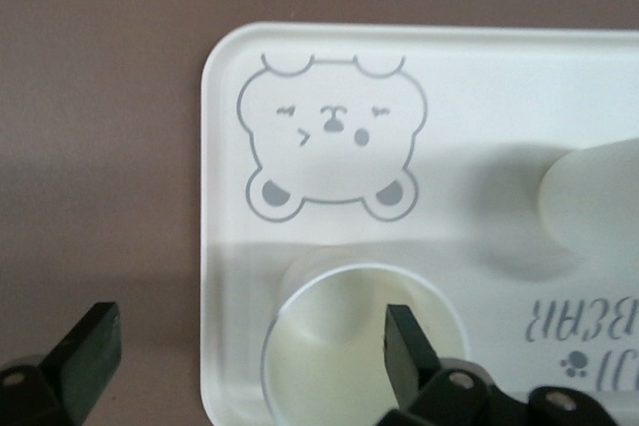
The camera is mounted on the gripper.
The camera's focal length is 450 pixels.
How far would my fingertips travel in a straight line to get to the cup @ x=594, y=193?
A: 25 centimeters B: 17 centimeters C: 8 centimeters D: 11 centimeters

B

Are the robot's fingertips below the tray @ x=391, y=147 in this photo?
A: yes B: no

A

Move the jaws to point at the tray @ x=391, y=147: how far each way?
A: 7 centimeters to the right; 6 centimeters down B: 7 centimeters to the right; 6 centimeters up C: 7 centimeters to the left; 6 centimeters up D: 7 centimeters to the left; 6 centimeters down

B

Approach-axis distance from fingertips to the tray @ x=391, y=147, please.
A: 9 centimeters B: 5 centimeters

A

